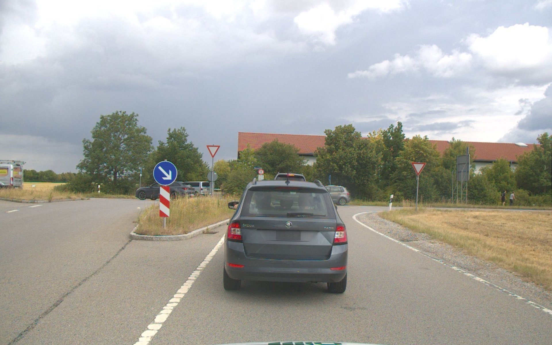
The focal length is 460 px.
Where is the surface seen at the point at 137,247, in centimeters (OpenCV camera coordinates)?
(-298, 155, 967)

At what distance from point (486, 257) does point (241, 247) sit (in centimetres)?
667

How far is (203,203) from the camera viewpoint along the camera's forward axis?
21149mm

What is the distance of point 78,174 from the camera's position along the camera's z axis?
4821cm

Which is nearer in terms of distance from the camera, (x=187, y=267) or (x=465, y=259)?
(x=187, y=267)

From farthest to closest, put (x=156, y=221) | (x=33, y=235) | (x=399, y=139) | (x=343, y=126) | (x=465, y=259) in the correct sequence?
(x=399, y=139) → (x=343, y=126) → (x=156, y=221) → (x=33, y=235) → (x=465, y=259)

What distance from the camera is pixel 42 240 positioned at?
10664 mm

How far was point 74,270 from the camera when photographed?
24.1 feet

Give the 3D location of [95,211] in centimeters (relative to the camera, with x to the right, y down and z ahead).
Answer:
(-766, 166, 1923)

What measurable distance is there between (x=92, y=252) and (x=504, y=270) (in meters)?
7.84

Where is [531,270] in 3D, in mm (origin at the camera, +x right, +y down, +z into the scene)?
(4515, 1728, 8341)

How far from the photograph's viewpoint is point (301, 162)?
59.0m

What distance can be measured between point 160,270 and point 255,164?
5157cm

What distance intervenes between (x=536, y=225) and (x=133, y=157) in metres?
39.3

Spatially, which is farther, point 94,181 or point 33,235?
point 94,181

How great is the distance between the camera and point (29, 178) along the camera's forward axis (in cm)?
3838

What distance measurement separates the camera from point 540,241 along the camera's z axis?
45.9ft

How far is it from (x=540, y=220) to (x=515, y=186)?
114 feet

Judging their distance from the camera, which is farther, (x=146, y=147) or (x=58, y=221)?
(x=146, y=147)

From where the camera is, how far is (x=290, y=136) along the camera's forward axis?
257ft

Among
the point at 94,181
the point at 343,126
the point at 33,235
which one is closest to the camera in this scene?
the point at 33,235

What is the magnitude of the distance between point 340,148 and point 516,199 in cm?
2040

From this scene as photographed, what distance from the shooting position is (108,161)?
47.6 meters
